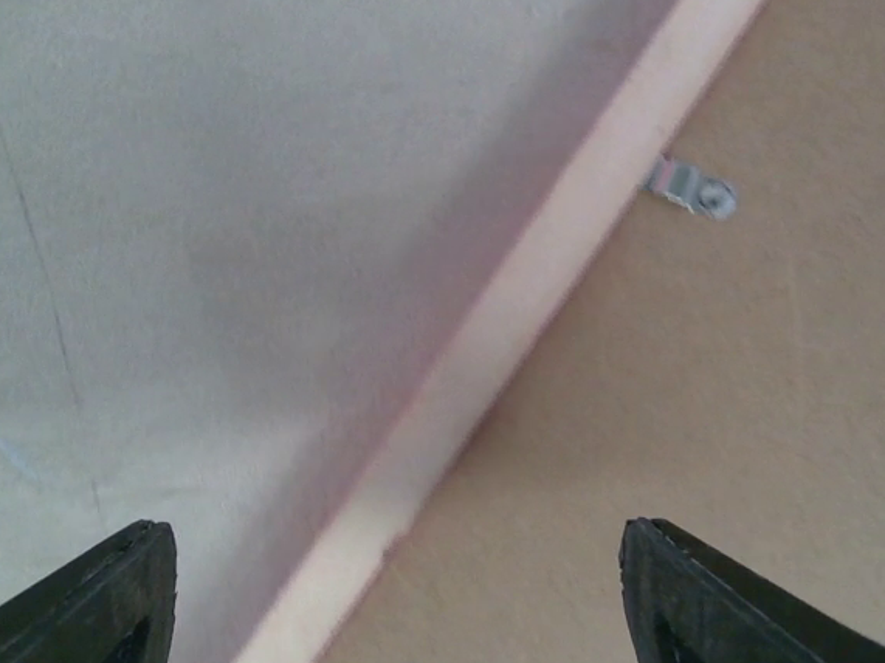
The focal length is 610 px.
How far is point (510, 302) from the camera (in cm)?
14.1
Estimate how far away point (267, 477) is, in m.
0.15
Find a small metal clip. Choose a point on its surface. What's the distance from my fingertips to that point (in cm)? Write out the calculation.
Where the fingertips would meet: at (399, 555), depth: about 9.5 cm
Small metal clip: at (679, 183), depth: about 13.7 cm
Forward = object depth - fingertip depth = 13.7 - 9.5 = 4.2 cm
Right of the fingertips: about 6.4 cm
Down from the fingertips: about -7.0 cm
Straight-line distance = sqrt(forward^2 + right^2 + down^2) = sqrt(4.2^2 + 6.4^2 + (-7.0)^2) = 10.4 cm
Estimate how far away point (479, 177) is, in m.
0.14
